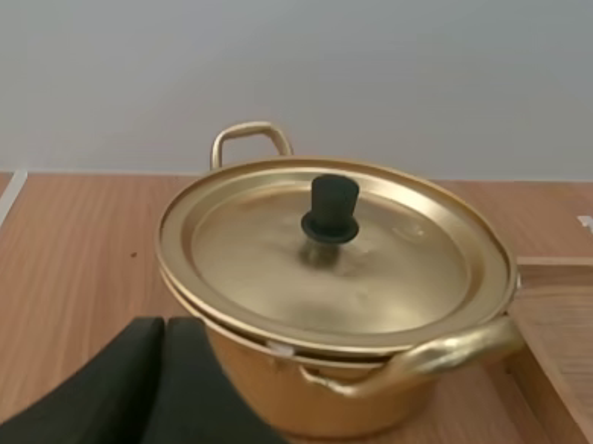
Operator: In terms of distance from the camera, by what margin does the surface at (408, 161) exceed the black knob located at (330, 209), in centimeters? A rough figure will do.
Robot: ~23 centimeters
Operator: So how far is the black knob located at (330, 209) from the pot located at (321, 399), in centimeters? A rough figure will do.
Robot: ~8 centimeters
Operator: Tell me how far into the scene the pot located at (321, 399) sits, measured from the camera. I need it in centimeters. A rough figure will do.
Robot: ~25 centimeters
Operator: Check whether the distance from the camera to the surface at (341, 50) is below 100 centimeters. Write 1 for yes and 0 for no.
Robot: 1
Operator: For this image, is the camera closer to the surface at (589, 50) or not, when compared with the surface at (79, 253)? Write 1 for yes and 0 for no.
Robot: 0
